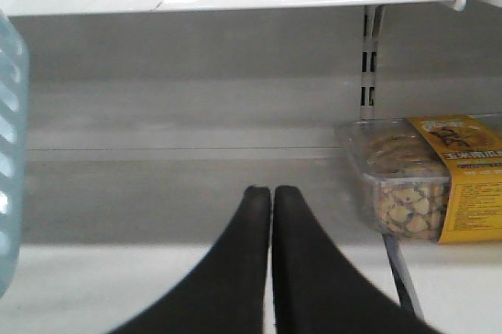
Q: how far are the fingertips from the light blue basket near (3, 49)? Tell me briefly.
Close to 19.3 cm.
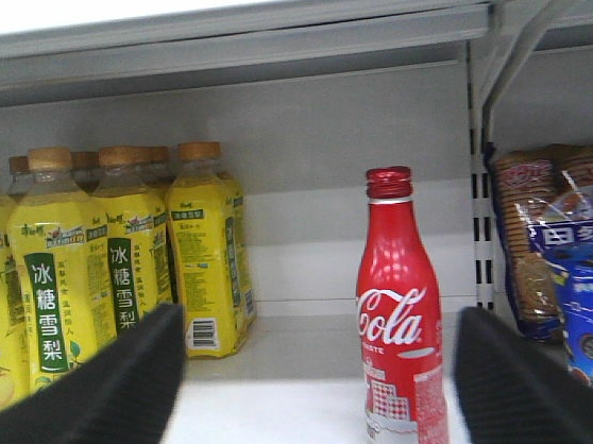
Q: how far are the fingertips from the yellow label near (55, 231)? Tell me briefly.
Close to 33.7 cm.
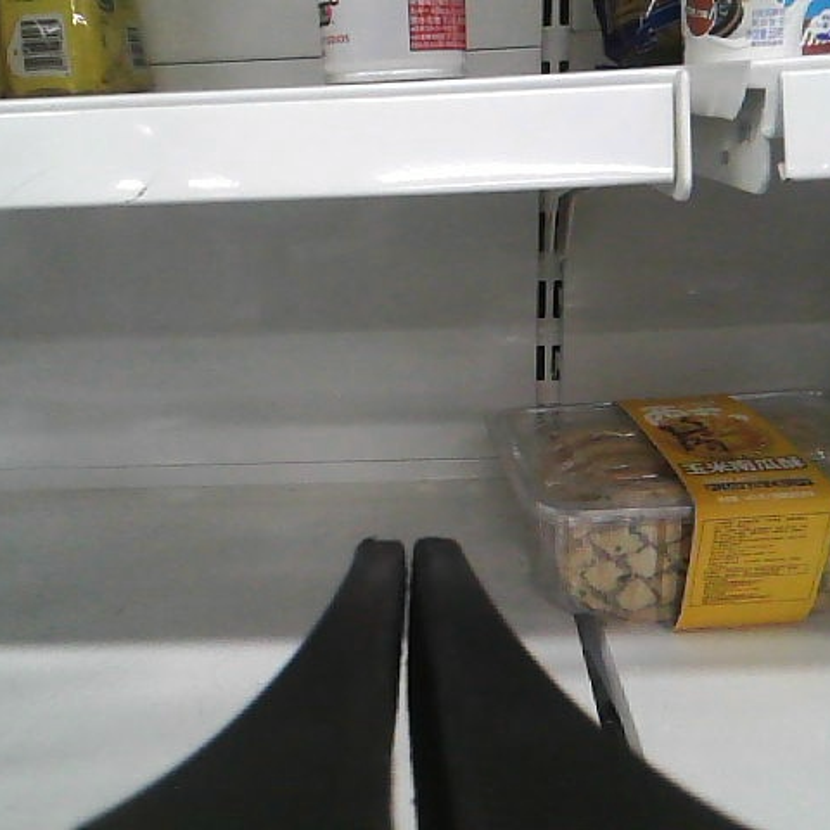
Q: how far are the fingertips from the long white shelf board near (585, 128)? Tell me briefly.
Close to 16.9 cm.
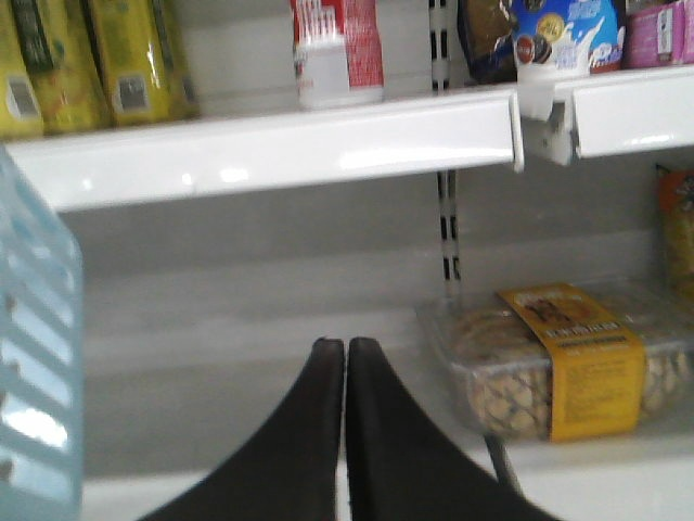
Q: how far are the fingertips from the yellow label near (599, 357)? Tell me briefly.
Close to 36.7 cm.
